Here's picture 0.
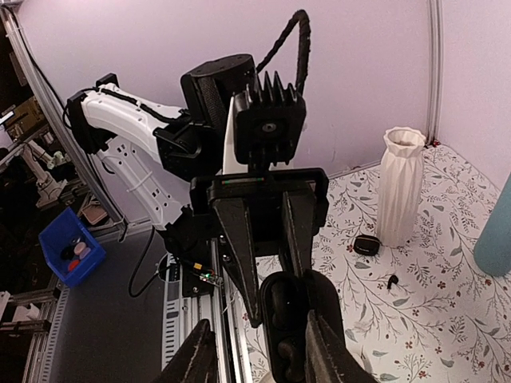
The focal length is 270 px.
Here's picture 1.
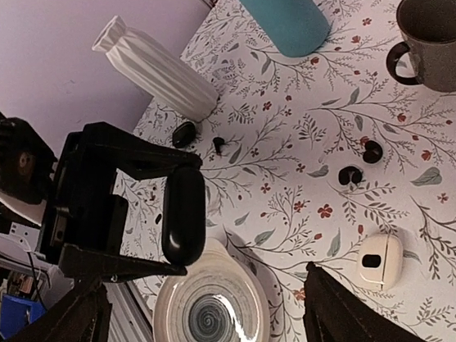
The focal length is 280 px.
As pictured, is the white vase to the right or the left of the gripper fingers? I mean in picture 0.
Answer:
right
